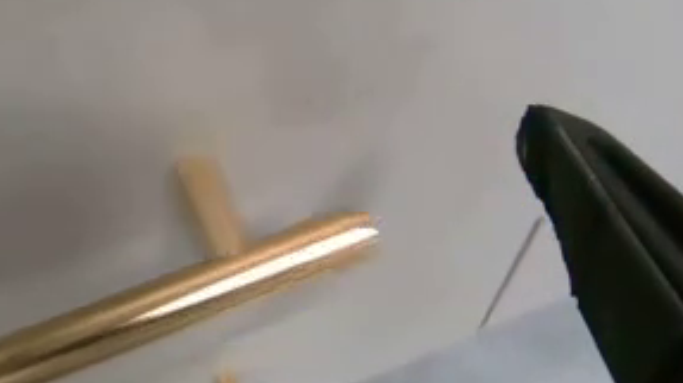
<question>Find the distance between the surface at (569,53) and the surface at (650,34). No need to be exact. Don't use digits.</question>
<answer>three centimetres</answer>
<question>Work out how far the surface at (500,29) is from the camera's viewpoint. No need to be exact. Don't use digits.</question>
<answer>twenty-four centimetres</answer>
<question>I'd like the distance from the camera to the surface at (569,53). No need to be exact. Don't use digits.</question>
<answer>twenty-six centimetres</answer>
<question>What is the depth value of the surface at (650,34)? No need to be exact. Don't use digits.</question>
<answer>twenty-eight centimetres</answer>
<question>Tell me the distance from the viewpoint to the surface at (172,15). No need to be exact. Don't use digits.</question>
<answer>eighteen centimetres</answer>
